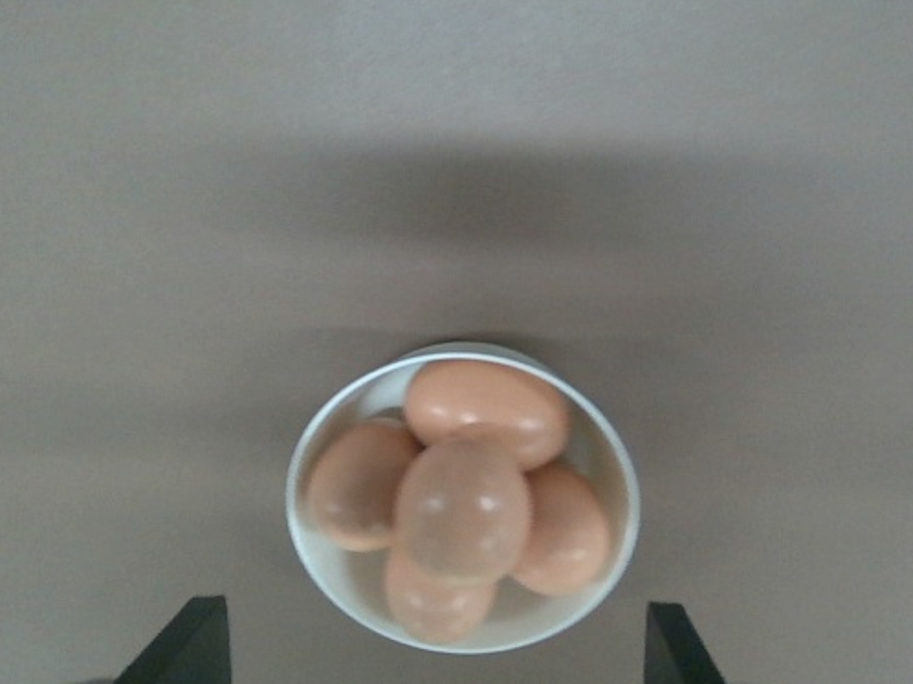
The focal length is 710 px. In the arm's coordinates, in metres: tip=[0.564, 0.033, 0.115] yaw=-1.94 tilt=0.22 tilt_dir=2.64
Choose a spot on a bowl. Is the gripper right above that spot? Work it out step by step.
Bowl: at (462, 497)
Spot straight below the gripper: (457, 505)
Gap right in the image ~ 0.002 m
Gap up in the image ~ 0.002 m
Image right, in the arm's axes = (cos(yaw), sin(yaw)) = (cos(-1.94), sin(-1.94)) = (-0.361, -0.933)
Image up, in the arm's axes = (-sin(yaw), cos(yaw)) = (0.933, -0.361)
Move = gap right * image right + gap up * image up = 0.002 * (-0.361, -0.933) + 0.002 * (0.933, -0.361) = (0.001, -0.003) m
Goal = tip + move = (0.564, 0.033) + (0.001, -0.003) = (0.565, 0.030) m
Distance to move = sqrt(0.001**2 + (-0.003)**2) = 0.003 m
Lined up (within 0.02 m)? 0.003 < 0.02, so yes
